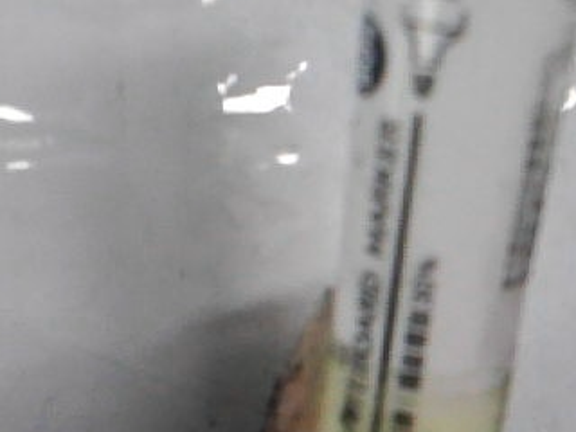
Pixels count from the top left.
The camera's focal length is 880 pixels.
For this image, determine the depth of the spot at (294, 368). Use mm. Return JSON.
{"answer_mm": 90}

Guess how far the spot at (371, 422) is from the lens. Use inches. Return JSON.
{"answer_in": 2.8}

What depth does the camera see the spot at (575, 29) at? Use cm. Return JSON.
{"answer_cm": 12.2}

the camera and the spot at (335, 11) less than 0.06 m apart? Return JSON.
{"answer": false}

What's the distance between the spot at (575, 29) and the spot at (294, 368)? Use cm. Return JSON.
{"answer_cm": 6.5}

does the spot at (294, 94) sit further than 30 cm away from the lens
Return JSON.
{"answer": false}

